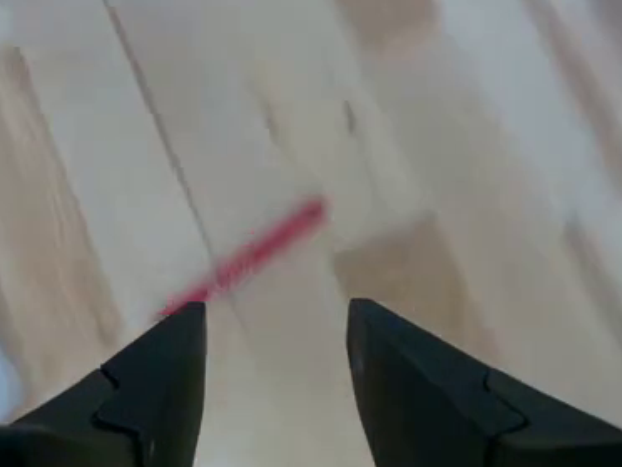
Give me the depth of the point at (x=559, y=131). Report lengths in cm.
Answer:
24.6
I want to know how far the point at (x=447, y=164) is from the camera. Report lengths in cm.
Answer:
23.9
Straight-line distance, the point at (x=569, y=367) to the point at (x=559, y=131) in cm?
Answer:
9.8
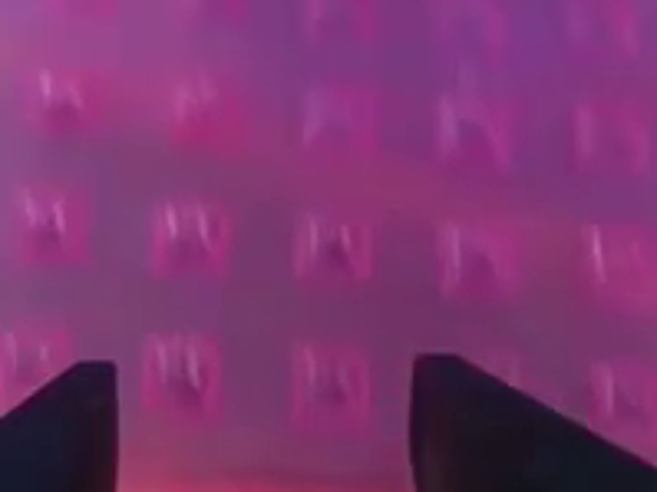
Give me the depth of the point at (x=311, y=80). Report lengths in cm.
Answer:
15.5
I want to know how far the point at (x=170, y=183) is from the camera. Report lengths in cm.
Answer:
14.8
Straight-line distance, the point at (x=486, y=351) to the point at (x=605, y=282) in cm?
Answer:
1.9
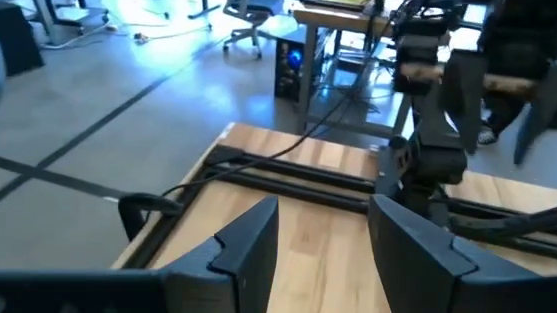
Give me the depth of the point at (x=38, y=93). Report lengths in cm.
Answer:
249.5
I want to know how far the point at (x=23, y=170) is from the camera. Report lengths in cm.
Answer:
182.5
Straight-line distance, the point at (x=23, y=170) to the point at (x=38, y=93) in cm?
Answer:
95.5
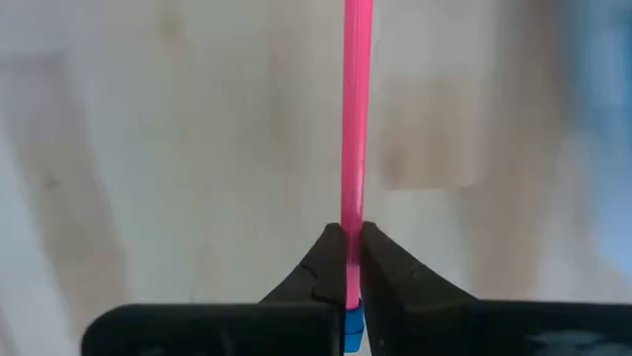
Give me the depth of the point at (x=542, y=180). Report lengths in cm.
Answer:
15.6
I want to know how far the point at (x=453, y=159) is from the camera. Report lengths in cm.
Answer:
15.4
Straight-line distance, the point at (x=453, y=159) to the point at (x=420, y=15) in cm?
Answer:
6.6
